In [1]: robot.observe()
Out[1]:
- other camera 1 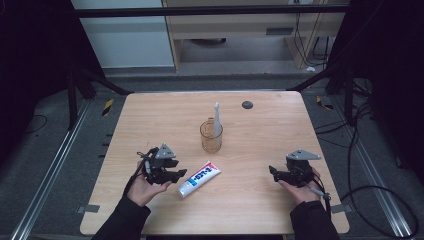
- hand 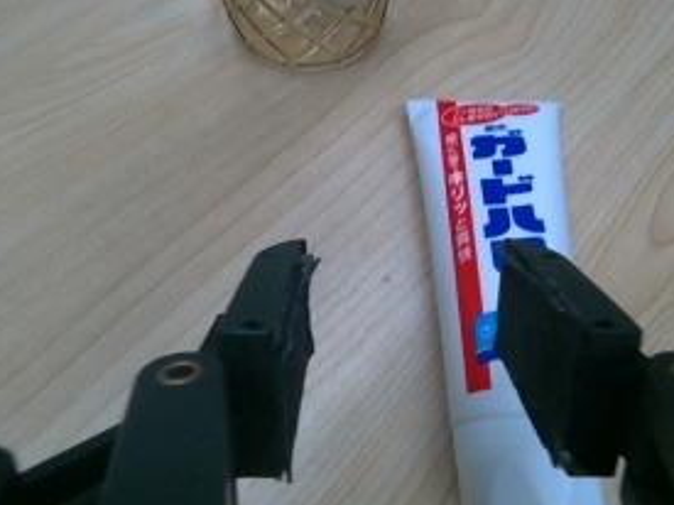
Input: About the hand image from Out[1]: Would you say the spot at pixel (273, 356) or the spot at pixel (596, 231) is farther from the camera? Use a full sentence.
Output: Depth comparison of the spot at pixel (273, 356) and the spot at pixel (596, 231): the farther is the spot at pixel (596, 231).
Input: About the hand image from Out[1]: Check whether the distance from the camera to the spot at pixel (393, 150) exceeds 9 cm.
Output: Yes
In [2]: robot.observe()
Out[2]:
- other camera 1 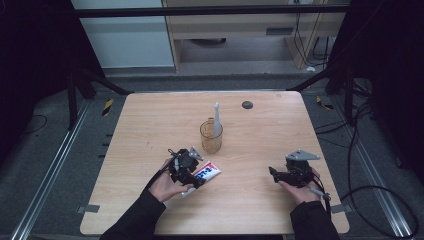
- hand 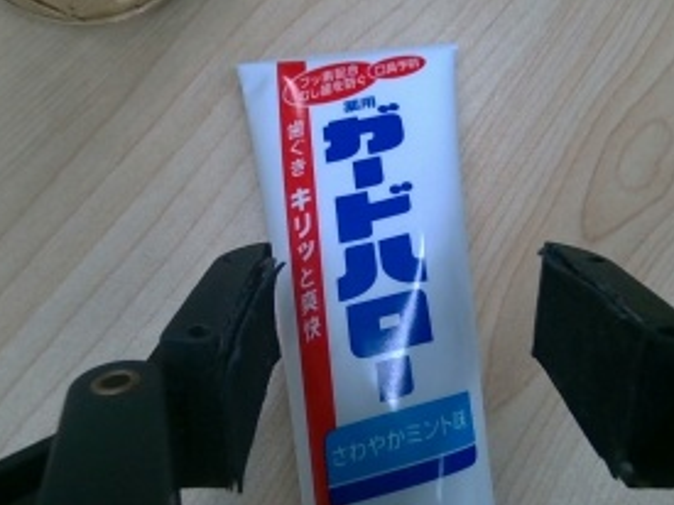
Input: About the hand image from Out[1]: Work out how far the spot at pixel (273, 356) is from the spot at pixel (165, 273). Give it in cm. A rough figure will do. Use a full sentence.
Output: The estimated distance from the spot at pixel (165, 273) to the spot at pixel (273, 356) is 13 cm.
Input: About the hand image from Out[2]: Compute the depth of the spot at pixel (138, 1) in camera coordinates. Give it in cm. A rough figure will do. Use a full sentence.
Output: From the lens, the spot at pixel (138, 1) is about 15 cm away.
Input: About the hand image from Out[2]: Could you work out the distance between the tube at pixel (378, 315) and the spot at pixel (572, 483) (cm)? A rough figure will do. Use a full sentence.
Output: From the tube at pixel (378, 315) to the spot at pixel (572, 483) it is 7 cm.
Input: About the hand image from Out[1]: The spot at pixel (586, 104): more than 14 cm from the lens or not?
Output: Yes
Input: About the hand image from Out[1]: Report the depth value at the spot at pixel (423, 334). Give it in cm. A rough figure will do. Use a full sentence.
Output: The picture puts the spot at pixel (423, 334) at a depth of 18 cm.
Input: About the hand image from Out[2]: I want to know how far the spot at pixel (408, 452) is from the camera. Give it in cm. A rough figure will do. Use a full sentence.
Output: From where the picture was taken, the spot at pixel (408, 452) is about 10 cm away.
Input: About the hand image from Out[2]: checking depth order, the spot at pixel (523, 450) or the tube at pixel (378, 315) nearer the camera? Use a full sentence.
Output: When the spot at pixel (523, 450) and the tube at pixel (378, 315) are compared by distance to the camera, the closer is the tube at pixel (378, 315).
